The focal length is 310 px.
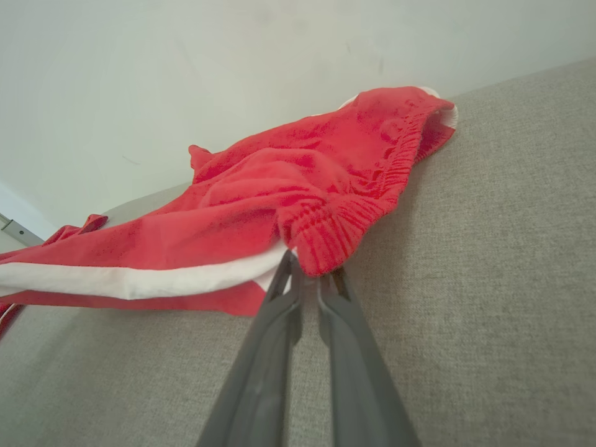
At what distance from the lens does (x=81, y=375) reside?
202 mm

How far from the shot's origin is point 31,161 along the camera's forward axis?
75.4 centimetres

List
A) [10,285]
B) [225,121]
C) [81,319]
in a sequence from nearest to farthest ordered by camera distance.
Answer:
[10,285]
[81,319]
[225,121]

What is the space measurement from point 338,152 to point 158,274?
0.397 ft

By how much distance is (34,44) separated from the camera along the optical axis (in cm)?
49.2

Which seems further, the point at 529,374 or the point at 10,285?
the point at 10,285

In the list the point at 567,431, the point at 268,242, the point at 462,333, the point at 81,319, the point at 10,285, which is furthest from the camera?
the point at 81,319

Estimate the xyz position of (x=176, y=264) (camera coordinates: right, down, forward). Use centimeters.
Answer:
(-6.0, 2.0, 15.7)

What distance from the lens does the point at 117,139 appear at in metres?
0.621

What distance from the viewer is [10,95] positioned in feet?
1.961

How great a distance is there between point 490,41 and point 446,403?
15.32 inches

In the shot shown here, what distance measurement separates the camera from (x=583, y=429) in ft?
0.260

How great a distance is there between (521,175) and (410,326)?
0.095m

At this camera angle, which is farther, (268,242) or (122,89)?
(122,89)

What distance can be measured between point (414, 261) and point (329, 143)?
0.095 meters

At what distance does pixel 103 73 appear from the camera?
50.6 centimetres

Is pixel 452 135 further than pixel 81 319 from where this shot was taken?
No

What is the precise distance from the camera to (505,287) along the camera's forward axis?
11.4 cm

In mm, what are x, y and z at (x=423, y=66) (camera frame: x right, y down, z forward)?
(157, -197, 367)

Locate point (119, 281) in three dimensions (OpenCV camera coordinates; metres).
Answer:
(-0.095, 0.031, 0.168)

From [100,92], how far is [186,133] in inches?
6.16

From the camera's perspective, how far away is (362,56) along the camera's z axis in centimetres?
38.0

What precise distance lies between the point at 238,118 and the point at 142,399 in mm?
431
